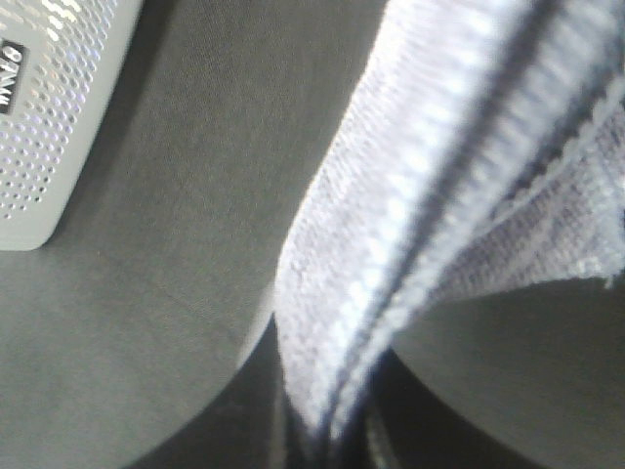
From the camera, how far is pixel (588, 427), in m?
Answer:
0.257 metres
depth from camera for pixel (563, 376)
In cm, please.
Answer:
26.6 centimetres
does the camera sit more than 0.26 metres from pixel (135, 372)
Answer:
yep
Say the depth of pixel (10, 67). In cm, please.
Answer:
35.8 centimetres
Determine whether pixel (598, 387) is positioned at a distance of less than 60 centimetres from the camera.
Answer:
yep
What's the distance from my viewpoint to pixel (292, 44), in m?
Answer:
0.359 metres
